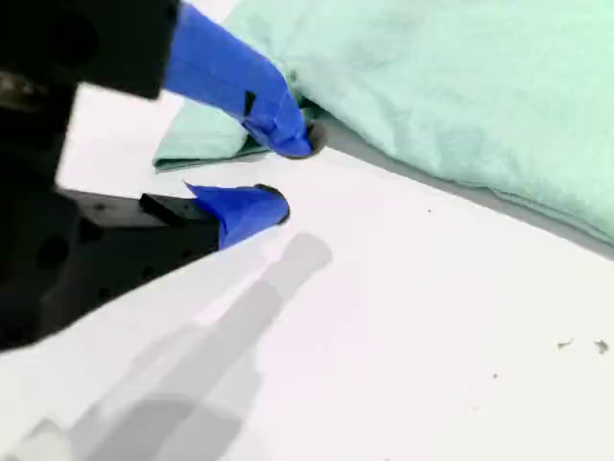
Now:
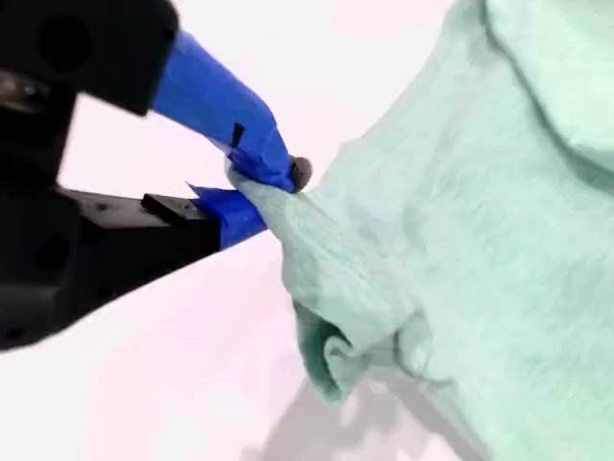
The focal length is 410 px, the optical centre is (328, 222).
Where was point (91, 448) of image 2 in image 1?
out of view
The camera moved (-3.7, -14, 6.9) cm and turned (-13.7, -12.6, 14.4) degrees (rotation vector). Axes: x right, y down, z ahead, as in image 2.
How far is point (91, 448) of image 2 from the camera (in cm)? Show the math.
In image 1: out of view, so can't triangulate
Depth ≈ 24.5 cm
